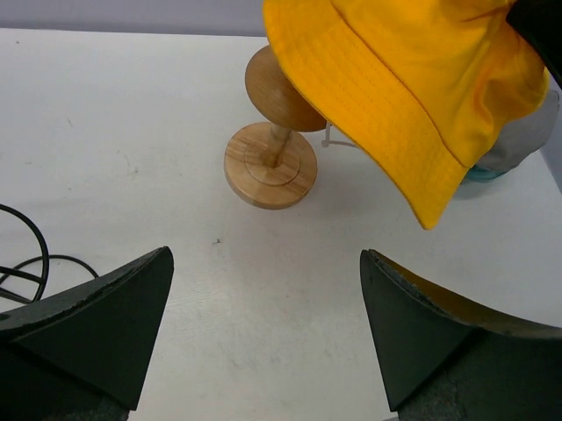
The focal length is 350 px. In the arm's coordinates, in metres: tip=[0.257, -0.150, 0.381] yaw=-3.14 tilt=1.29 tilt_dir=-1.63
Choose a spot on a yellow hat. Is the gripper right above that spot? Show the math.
Yellow hat: at (422, 79)
Where the gripper would land: (221, 326)
Gap right in the image ≈ 0.086 m
Gap up in the image ≈ 0.109 m
Image right, in the arm's axes = (cos(yaw), sin(yaw)) = (cos(-3.14), sin(-3.14)) = (-1.000, -0.002)
Image up, in the arm's axes = (-sin(yaw), cos(yaw)) = (0.002, -1.000)
Move = gap right · image right + gap up · image up = 0.086 · (-1.000, -0.002) + 0.109 · (0.002, -1.000) = (-0.086, -0.109) m
New position = tip + move = (0.257, -0.150) + (-0.086, -0.109) = (0.171, -0.259) m
Distance to move = √((-0.086)² + (-0.109)²) = 0.139 m
Lined up (within 0.02 m)? 0.139 ≥ 0.02, so no
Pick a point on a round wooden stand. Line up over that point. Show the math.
Round wooden stand: at (270, 161)
Where the gripper would land: (221, 326)
Gap right in the image ≈ 0.053 m
Gap up in the image ≈ 0.244 m
Image right, in the arm's axes = (cos(yaw), sin(yaw)) = (cos(-3.14), sin(-3.14)) = (-1.000, -0.002)
Image up, in the arm's axes = (-sin(yaw), cos(yaw)) = (0.002, -1.000)
Move = gap right · image right + gap up · image up = 0.053 · (-1.000, -0.002) + 0.244 · (0.002, -1.000) = (-0.053, -0.244) m
New position = tip + move = (0.257, -0.150) + (-0.053, -0.244) = (0.204, -0.394) m
Distance to move = √((-0.053)² + (-0.244)²) = 0.250 m
Lined up before the move (within 0.02 m)? 0.250 ≥ 0.02, so no
